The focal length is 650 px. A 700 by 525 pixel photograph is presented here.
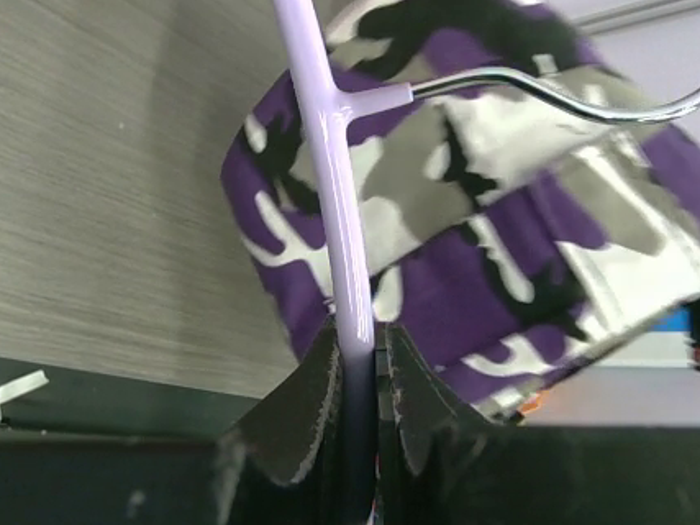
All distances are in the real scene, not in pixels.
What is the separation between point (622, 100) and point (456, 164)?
100 mm

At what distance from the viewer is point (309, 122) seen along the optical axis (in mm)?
116

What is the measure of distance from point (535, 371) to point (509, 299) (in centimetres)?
4.2

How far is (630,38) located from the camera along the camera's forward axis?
103.9cm

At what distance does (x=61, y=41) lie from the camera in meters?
0.440

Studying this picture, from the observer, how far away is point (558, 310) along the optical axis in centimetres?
34.3

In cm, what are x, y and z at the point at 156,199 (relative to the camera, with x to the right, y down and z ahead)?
(-14.6, -4.8, 49.4)

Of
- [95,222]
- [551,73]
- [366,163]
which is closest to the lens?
[551,73]

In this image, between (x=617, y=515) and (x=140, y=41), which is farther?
(x=140, y=41)

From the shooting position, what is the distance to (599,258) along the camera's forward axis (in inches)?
13.22

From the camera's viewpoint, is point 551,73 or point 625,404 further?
point 625,404

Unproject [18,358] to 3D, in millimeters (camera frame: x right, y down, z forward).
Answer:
(-206, 60, 409)

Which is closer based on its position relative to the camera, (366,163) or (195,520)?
(195,520)

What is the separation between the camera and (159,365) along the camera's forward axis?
1.606 feet

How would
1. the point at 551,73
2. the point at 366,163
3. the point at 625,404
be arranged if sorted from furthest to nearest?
the point at 625,404 → the point at 366,163 → the point at 551,73

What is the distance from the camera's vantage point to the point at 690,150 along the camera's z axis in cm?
34.2

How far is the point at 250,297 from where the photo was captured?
566 mm

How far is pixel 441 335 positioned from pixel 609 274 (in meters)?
0.099

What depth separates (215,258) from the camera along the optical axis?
538mm

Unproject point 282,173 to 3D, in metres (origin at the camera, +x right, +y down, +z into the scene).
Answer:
(-0.046, -0.062, 0.447)

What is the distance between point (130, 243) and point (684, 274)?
0.367 meters

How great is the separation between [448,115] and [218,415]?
310 millimetres

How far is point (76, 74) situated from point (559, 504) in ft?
1.582
